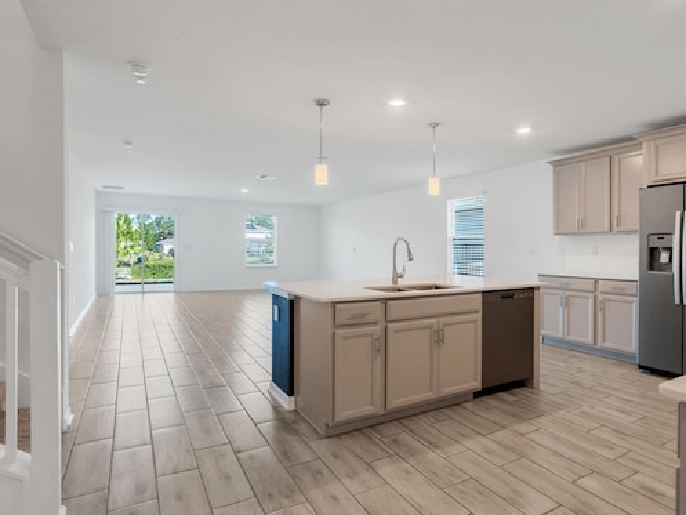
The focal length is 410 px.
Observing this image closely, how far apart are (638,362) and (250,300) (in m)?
6.96

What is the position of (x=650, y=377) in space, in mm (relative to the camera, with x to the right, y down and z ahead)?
(2909, 1134, 3716)

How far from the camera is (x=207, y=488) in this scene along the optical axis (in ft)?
6.78

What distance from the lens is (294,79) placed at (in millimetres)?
2995

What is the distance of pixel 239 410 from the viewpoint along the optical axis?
305 centimetres

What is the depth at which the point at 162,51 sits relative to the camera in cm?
264

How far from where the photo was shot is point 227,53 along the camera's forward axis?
262cm

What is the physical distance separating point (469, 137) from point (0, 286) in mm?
4200

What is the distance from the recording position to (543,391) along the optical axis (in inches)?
133

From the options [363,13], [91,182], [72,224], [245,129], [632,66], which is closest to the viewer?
[363,13]

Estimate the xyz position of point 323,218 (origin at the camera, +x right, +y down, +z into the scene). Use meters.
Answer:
(-0.54, -1.11, 11.81)

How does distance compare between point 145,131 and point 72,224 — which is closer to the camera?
point 145,131

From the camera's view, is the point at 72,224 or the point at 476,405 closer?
the point at 476,405

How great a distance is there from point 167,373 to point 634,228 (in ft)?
16.3

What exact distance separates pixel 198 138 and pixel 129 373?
8.55ft

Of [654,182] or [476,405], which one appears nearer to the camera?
[476,405]

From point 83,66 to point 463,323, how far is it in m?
3.26

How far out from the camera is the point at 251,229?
11161 millimetres

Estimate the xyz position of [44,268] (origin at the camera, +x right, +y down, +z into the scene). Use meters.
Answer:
(-1.23, 0.05, 1.75)

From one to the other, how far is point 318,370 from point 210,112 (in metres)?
2.57

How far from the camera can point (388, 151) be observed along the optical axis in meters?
5.15

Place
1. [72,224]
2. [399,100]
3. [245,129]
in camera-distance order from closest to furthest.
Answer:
1. [399,100]
2. [245,129]
3. [72,224]

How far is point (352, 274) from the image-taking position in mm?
10272
